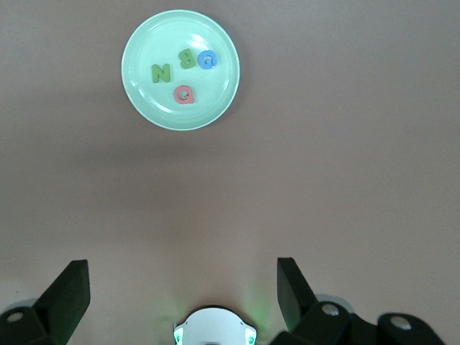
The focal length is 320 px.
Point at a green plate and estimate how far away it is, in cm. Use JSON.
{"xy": [179, 59], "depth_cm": 54.9}
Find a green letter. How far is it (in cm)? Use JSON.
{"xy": [157, 72], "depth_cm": 55.4}
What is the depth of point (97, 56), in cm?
55.9
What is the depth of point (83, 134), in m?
0.61
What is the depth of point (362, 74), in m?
0.54
